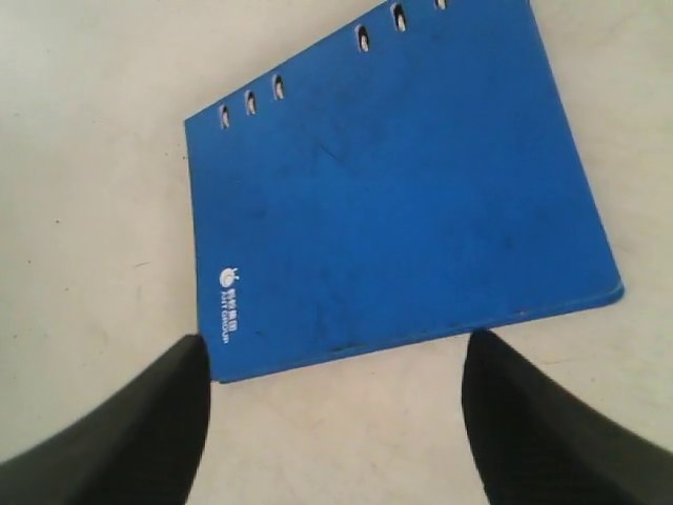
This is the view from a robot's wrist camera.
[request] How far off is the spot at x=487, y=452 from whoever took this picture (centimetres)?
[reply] 9.9 centimetres
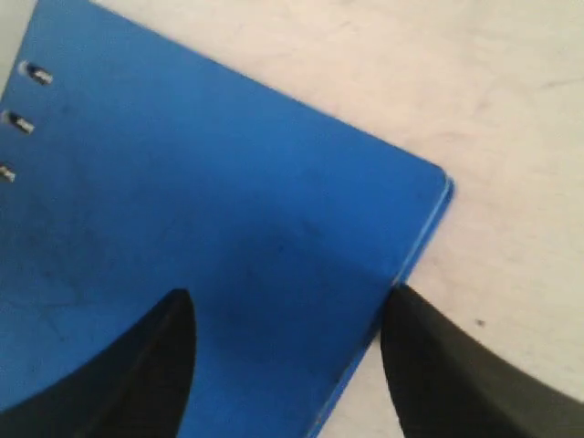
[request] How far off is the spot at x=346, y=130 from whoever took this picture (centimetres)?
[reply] 12.5 centimetres
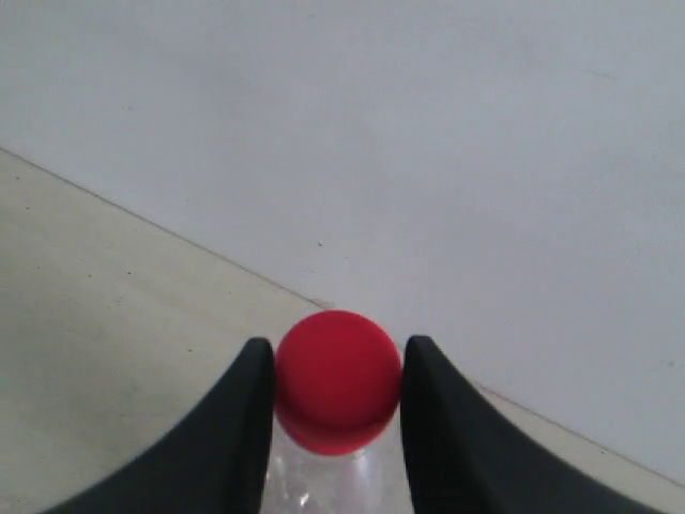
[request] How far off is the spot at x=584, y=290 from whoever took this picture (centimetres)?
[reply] 30.3 centimetres
